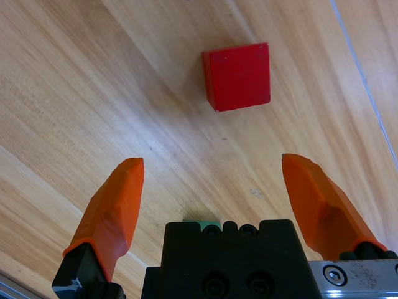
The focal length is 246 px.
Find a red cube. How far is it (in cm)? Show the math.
Position in the image: (238, 76)
Edge pixels: (234, 47), (243, 108)
Size in pixels = sqrt((243 - 234)**2 + (108 - 47)**2) = 62 px
True size ~ 4.0 cm
Distance from the camera = focal length * true size / size in pixels = 246 * 4.0 / 62 = 15.9 cm
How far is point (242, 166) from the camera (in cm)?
23.7
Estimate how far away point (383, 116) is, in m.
0.23
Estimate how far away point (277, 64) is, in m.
0.20
